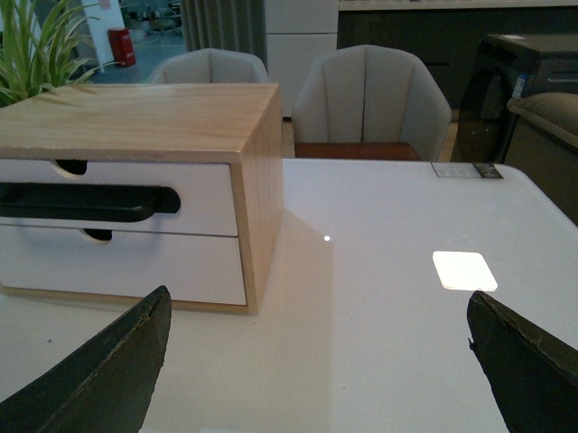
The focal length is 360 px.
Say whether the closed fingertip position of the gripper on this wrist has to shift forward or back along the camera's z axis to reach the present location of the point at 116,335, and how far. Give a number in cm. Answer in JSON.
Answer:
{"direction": "back", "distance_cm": 2.3}

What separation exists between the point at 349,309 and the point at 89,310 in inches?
12.89

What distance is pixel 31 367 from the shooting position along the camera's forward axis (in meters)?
0.39

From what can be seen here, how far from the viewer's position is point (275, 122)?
519 millimetres

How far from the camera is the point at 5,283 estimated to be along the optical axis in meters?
0.46

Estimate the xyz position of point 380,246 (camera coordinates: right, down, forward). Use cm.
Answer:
(14.5, 4.1, 57.1)

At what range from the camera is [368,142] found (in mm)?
1204

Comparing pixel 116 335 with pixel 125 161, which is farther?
pixel 125 161

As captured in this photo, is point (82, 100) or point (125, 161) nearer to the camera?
point (125, 161)

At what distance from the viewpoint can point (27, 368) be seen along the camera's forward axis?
389mm

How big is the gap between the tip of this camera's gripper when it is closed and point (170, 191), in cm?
28.0

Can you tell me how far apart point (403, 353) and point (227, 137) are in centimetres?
30.4

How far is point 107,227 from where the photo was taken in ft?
1.23

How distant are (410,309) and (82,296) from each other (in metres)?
0.42

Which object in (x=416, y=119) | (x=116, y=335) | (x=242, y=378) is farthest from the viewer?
(x=416, y=119)

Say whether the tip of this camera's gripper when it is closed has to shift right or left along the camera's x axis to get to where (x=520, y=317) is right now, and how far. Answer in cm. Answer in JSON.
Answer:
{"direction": "right", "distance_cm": 4.8}

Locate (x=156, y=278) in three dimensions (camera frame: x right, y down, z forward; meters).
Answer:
(-0.154, 0.067, 0.416)

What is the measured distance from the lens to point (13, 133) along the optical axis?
1.263ft

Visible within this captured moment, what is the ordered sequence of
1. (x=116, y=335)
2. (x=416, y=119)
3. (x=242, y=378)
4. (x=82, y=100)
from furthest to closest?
(x=416, y=119) → (x=82, y=100) → (x=242, y=378) → (x=116, y=335)

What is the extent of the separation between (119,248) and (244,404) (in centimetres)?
21.3

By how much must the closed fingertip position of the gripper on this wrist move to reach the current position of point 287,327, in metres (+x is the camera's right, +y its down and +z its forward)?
(-0.010, 0.106, 0.335)

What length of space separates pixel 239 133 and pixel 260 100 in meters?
0.13

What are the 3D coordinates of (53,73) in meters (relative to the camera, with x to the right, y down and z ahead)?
(-0.425, -0.266, 0.643)

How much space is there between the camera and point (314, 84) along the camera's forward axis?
116.3cm

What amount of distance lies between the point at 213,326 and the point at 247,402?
0.339 feet

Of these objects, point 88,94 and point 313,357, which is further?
point 88,94

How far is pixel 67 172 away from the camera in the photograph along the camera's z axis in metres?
0.36
